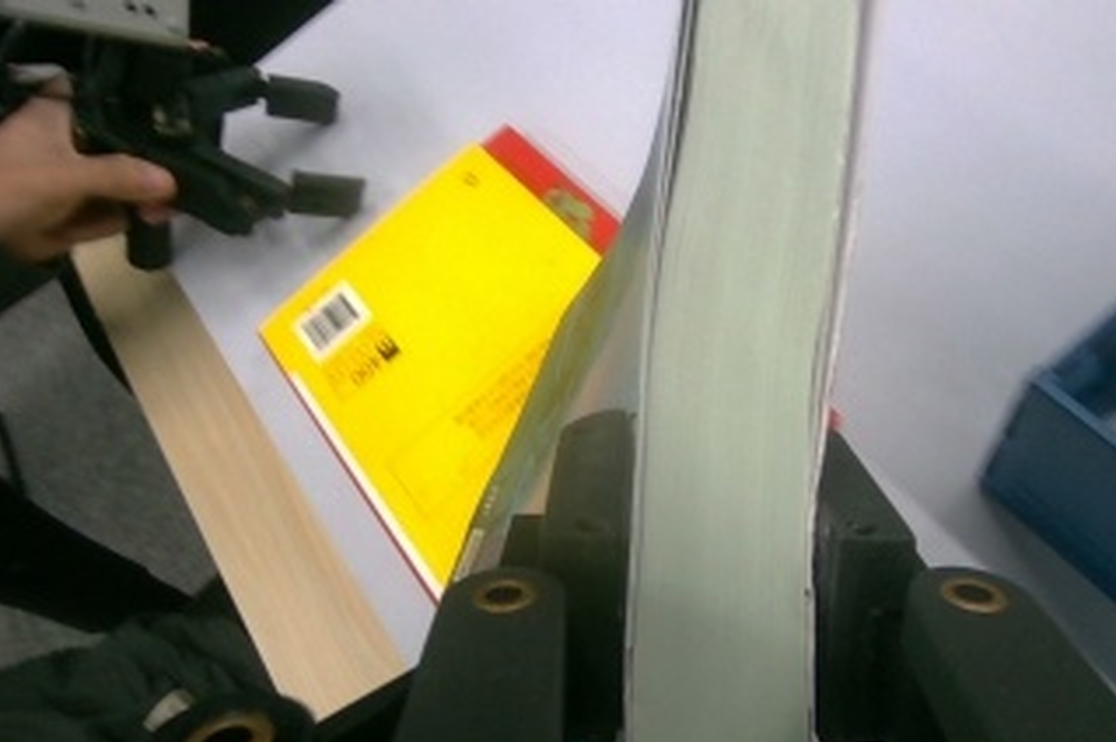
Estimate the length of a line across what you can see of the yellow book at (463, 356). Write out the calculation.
Real size ~ 14.5 cm
Edge pixels: (344, 461), (589, 247)
Size in pixels = sqrt((589 - 344)**2 + (461 - 247)**2) = 325 px
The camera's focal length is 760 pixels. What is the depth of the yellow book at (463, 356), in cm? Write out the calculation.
Distance = focal length * real size / size in pixels = 760 * 14.5 / 325 = 33.9 cm
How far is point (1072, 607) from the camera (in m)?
0.265
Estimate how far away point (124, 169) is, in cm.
35.9
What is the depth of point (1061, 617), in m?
0.265
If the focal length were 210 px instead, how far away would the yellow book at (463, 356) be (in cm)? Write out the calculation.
Distance = focal length * real size / size in pixels = 210 * 14.5 / 325 = 9.4 cm
